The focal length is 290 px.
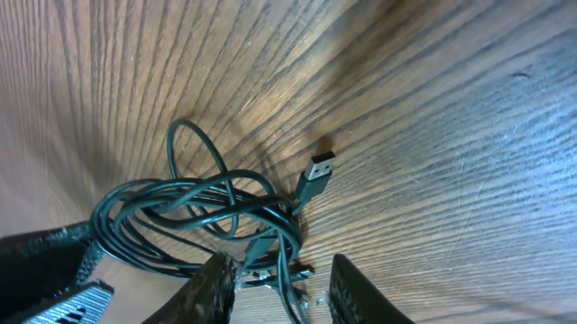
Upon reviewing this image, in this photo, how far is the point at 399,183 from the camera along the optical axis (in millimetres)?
133

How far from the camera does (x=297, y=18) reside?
109 mm

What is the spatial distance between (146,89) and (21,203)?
19.10 inches

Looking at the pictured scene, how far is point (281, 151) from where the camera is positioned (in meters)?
0.15

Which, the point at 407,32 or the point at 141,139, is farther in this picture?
the point at 141,139

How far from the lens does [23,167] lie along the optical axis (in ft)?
1.19

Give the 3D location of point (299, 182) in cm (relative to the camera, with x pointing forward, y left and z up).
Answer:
(15.2, -0.7, -1.1)

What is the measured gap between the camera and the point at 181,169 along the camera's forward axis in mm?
204

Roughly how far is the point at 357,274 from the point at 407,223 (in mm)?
80

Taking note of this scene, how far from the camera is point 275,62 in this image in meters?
0.12

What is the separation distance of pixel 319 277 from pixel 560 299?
0.13 meters

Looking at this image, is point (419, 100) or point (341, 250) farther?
point (341, 250)

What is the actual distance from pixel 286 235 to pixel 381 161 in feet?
0.23

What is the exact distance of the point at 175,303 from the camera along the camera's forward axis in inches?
2.47

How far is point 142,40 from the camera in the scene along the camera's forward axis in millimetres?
149

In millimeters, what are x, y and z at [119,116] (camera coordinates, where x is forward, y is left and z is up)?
(200, 114, 30)

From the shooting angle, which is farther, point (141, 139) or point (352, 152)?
point (141, 139)

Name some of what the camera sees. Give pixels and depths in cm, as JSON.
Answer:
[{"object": "silvery USB plug", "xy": [320, 168], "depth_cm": 13.9}]
